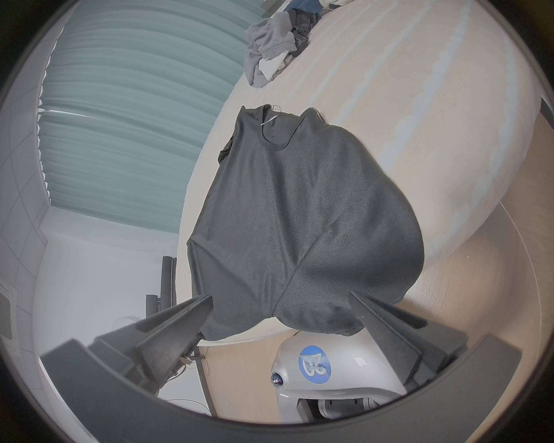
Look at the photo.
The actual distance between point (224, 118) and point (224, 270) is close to 81cm.
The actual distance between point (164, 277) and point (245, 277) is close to 247cm.
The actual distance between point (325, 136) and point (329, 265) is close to 13cm.
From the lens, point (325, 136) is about 14cm away.
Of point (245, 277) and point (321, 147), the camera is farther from point (245, 277).
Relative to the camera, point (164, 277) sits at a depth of 187cm.
